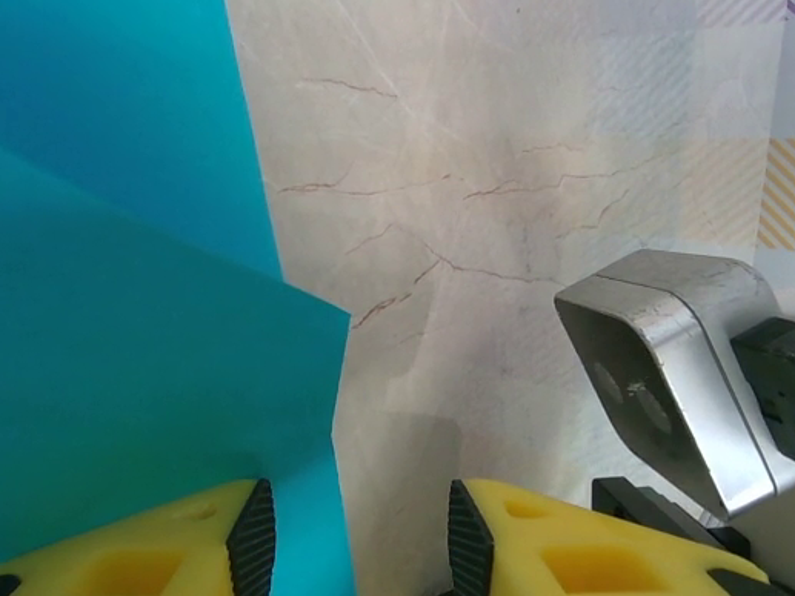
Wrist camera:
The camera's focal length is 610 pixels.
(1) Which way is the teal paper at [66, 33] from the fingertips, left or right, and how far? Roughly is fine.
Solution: Left by 3 cm
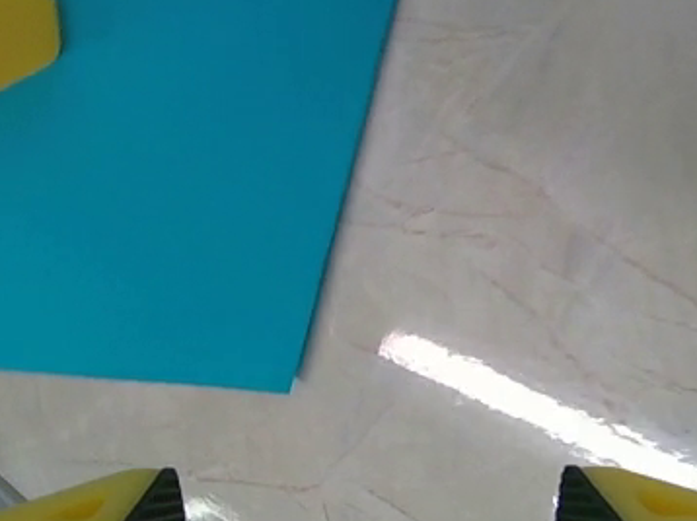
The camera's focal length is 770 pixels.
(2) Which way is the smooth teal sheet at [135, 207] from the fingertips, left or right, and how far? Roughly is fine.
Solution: Left by 5 cm
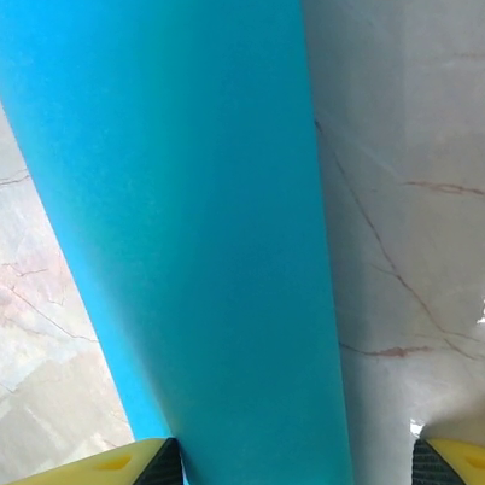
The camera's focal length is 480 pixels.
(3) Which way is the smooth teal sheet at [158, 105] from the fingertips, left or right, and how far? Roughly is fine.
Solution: Left by 2 cm
